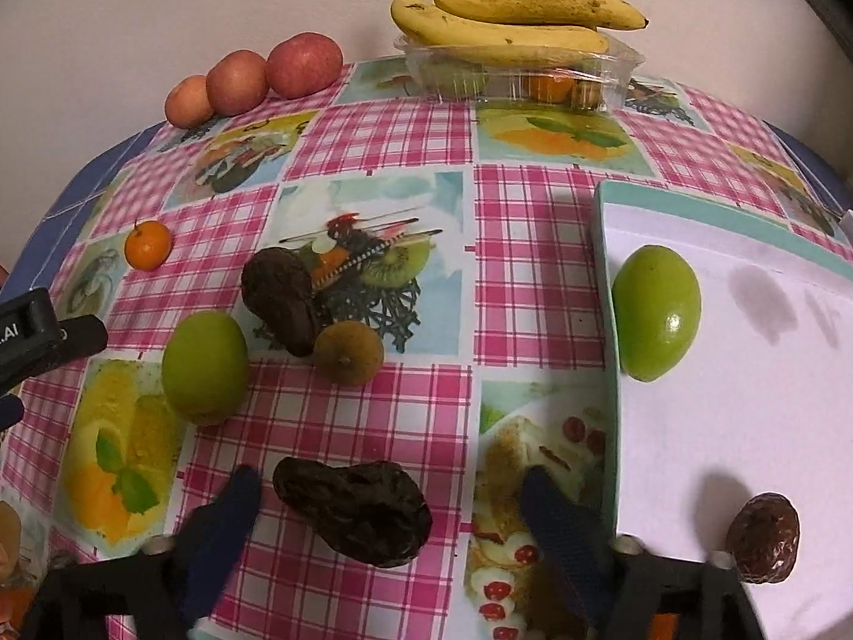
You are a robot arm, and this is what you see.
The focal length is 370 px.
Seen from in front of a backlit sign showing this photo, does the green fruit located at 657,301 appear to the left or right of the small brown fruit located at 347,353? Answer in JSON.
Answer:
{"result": "right"}
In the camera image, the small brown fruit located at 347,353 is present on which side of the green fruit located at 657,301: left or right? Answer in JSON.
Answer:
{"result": "left"}
